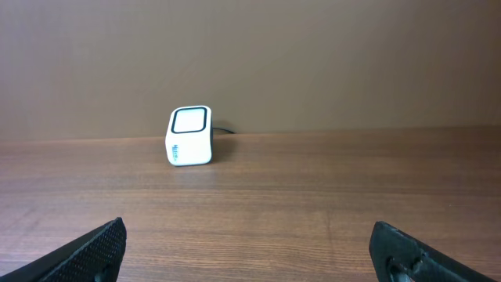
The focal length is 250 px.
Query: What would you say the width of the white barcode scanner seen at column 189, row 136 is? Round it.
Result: A gripper closing on the white barcode scanner seen at column 189, row 136 needs an opening of about 9 cm.
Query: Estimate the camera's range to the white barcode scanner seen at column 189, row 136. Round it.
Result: As far as I can tell, the white barcode scanner seen at column 189, row 136 is 50 cm from the camera.
